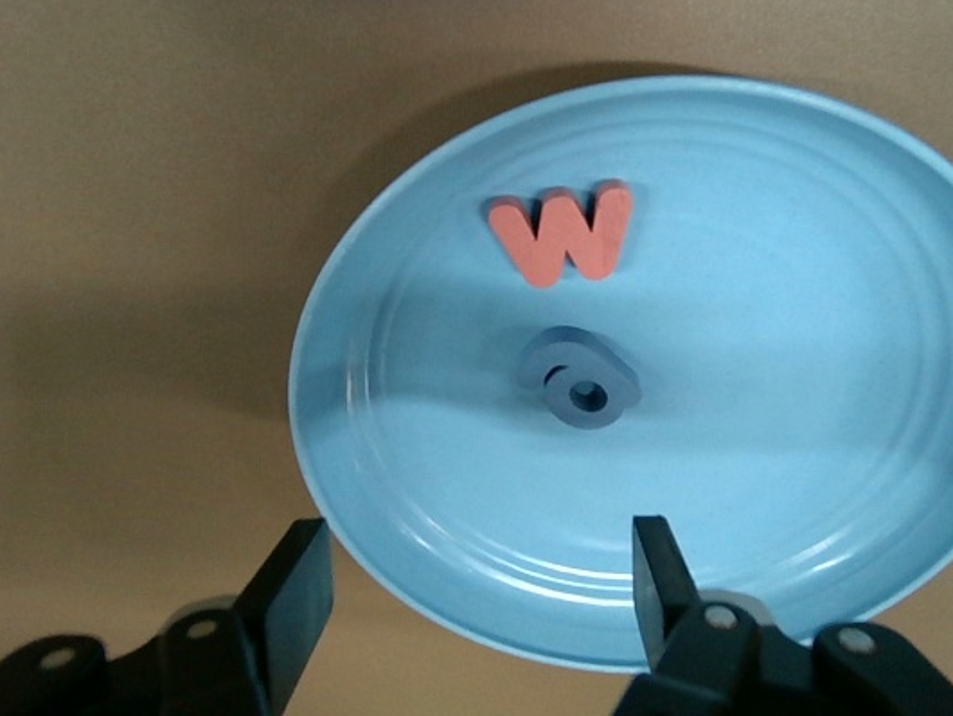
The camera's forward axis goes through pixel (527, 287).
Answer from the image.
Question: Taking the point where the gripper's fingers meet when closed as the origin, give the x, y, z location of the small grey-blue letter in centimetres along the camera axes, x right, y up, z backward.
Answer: (2.7, 3.2, -3.7)

